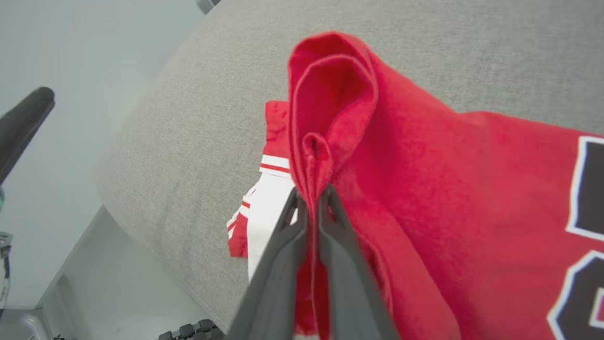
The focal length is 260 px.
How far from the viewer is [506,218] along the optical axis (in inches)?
5.73

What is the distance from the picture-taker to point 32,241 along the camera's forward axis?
680 mm

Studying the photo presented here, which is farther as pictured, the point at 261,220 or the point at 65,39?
the point at 65,39

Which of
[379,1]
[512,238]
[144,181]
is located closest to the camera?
[512,238]

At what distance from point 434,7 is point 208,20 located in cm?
40.0

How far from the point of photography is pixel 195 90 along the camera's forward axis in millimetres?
366

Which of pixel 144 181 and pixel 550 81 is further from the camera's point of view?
pixel 144 181

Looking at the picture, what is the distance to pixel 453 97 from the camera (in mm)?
199

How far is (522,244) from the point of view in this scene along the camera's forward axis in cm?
13.9

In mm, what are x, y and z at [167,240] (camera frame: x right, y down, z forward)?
(-152, 79, 286)

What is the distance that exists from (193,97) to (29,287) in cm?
84.3

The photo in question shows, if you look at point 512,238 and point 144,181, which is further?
point 144,181

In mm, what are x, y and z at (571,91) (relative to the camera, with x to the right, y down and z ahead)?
(185, -54, 167)

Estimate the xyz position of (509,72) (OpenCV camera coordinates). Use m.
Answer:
(0.159, -0.074, 0.190)

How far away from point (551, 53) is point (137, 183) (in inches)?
17.89

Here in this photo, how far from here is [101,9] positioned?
69.4 centimetres

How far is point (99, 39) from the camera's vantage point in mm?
714

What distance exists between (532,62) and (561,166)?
9.0 centimetres

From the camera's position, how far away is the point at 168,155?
0.331 metres

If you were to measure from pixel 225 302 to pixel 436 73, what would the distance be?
27.3 centimetres

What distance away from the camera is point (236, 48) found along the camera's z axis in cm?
36.9

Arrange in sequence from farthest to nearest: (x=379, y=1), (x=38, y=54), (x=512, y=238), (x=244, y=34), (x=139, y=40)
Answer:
1. (x=139, y=40)
2. (x=38, y=54)
3. (x=244, y=34)
4. (x=379, y=1)
5. (x=512, y=238)

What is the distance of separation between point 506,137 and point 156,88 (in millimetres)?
482
